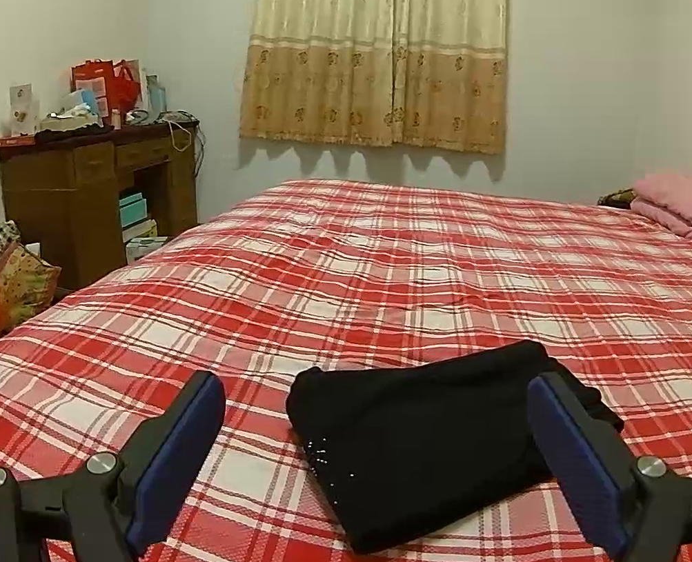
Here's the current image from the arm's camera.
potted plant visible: no
camera-to-red plaid bed seen at [370, 266] distance: 0.7 metres
greater camera distance (pixel [459, 145], pixel [503, 489]): pixel [459, 145]
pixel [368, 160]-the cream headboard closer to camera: not in view
pixel of the wooden desk: [94, 190]
